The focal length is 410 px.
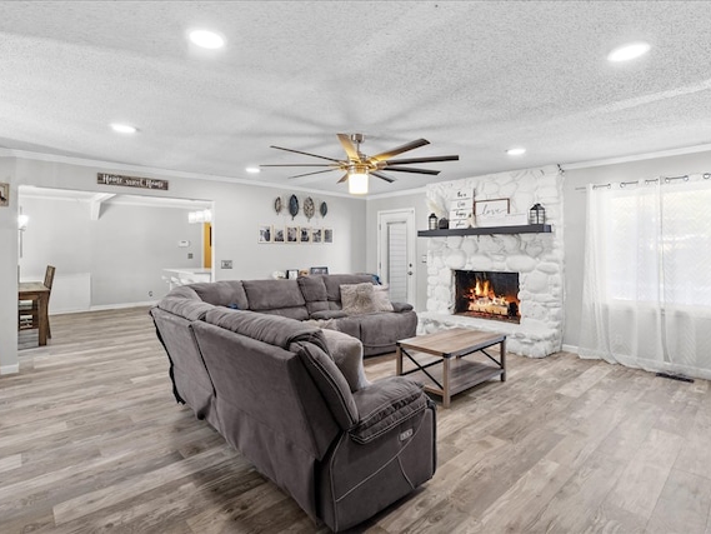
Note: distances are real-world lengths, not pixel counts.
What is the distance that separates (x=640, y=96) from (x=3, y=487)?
4656mm

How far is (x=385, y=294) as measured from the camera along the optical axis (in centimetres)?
565

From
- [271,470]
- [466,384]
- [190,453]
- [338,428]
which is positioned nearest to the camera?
[338,428]

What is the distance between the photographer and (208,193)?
5773mm

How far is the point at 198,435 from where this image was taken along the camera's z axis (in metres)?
2.87

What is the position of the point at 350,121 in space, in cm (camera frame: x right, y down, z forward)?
(-4, -119, 334)

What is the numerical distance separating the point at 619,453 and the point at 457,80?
2.60m

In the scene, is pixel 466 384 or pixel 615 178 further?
pixel 615 178

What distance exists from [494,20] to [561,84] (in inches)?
40.1

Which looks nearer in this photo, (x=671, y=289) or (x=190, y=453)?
(x=190, y=453)

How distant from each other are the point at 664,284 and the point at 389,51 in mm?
3983

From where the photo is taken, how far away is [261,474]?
94.3 inches

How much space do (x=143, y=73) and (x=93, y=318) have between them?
661 cm

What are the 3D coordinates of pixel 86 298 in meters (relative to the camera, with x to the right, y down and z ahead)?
(-5.51, 0.64, 8.34)

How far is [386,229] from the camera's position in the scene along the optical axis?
296 inches

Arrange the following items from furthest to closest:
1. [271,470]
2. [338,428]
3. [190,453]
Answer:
1. [190,453]
2. [271,470]
3. [338,428]

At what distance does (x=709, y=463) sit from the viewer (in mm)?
2477

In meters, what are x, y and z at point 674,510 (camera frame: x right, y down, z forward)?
(1.61, 1.23, 2.05)

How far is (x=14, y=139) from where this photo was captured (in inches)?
153

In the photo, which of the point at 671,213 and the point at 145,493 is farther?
the point at 671,213

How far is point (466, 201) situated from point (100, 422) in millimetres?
5011

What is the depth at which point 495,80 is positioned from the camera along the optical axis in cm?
256

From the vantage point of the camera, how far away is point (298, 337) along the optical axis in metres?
1.78
